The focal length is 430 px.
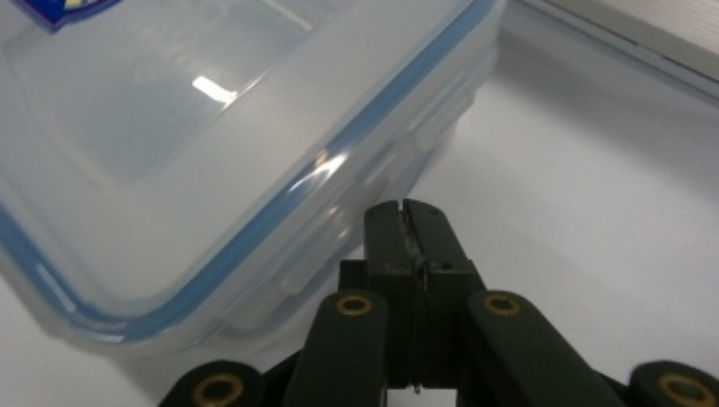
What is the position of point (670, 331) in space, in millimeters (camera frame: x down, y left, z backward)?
(40, -97, -130)

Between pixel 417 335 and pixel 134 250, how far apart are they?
0.114m

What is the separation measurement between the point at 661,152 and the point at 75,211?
0.715ft

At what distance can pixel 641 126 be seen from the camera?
0.515ft

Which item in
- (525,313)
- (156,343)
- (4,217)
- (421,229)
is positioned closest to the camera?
(525,313)

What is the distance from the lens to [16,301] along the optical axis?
0.496ft

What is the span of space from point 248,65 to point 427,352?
148mm

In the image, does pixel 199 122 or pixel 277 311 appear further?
pixel 199 122

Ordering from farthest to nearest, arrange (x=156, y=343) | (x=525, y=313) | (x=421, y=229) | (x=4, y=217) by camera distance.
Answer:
1. (x=4, y=217)
2. (x=156, y=343)
3. (x=421, y=229)
4. (x=525, y=313)

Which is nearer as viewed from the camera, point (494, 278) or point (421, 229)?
point (421, 229)

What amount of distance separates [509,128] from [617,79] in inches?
1.91

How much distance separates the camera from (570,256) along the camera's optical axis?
0.463ft

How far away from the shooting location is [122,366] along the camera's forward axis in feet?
0.456

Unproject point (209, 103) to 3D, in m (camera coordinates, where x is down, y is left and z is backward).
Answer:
(-0.041, 0.062, -0.178)

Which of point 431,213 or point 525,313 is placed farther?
point 431,213

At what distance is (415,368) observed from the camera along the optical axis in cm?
8.2

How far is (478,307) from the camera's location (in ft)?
0.235

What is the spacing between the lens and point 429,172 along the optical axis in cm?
15.8

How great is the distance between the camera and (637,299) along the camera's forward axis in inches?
5.27

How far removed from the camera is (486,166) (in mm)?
157

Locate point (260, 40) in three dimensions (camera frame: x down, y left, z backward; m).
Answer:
(-0.072, 0.044, -0.190)

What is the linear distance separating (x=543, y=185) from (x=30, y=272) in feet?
0.613

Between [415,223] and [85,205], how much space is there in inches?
5.20
